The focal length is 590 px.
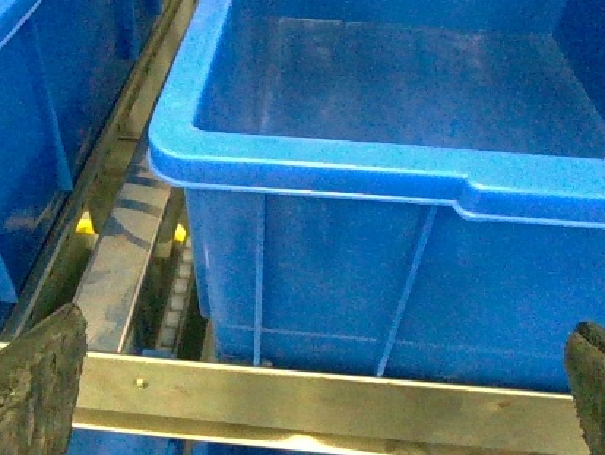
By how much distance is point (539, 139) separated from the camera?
1.718 feet

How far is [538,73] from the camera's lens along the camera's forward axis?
0.61 meters

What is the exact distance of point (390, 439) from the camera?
0.33 m

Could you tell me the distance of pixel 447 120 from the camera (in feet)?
1.76

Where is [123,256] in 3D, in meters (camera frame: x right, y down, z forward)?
(-0.115, 0.019, 0.371)

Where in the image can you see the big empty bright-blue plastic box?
(238, 62)

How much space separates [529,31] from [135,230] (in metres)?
0.51

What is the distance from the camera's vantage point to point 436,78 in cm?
59.0

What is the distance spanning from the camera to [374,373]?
32.8 centimetres

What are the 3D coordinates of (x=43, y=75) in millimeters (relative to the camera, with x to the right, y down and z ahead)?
(-153, -90, 332)

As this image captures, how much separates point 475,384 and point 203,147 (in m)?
0.21

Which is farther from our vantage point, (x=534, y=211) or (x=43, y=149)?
(x=43, y=149)

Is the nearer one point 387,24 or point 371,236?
point 371,236

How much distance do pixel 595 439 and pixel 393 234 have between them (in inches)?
5.68

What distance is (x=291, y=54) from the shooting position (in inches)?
24.05

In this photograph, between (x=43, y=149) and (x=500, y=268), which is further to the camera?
(x=43, y=149)

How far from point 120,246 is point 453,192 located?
0.24m

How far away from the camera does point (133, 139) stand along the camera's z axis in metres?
0.48
